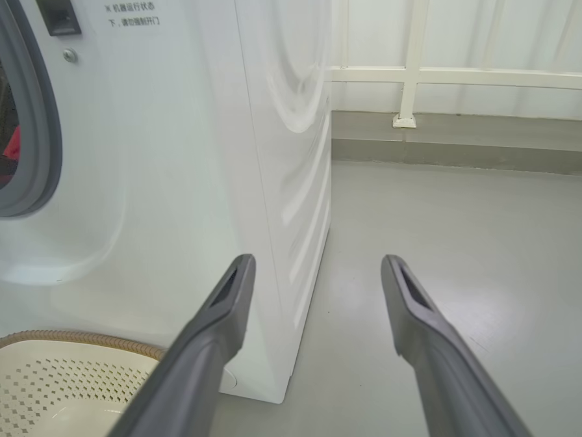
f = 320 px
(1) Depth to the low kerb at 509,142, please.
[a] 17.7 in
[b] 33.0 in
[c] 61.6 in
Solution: [b]
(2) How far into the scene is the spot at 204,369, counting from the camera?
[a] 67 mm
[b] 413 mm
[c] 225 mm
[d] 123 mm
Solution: [a]
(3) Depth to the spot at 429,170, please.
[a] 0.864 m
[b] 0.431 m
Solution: [a]
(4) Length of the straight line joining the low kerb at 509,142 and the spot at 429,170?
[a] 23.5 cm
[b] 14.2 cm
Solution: [a]
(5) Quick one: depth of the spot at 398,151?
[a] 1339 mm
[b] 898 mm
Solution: [b]
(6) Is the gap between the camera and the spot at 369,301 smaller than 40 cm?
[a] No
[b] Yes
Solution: [a]
